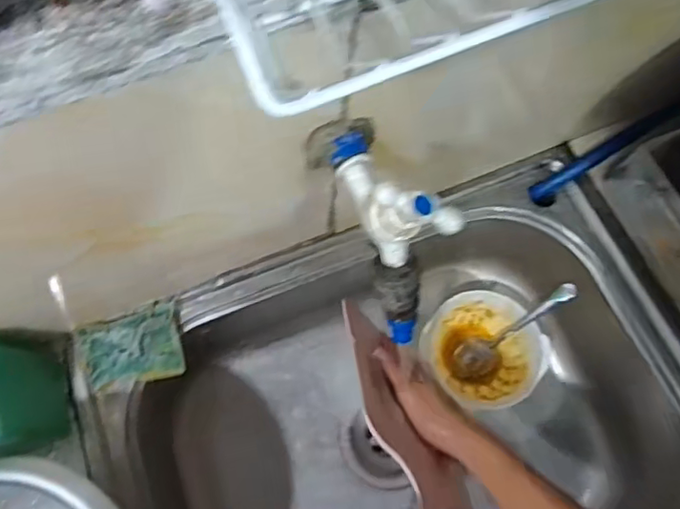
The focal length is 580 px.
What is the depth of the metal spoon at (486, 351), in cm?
69.4
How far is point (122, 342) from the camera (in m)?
0.564
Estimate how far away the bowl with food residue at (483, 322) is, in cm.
69.3
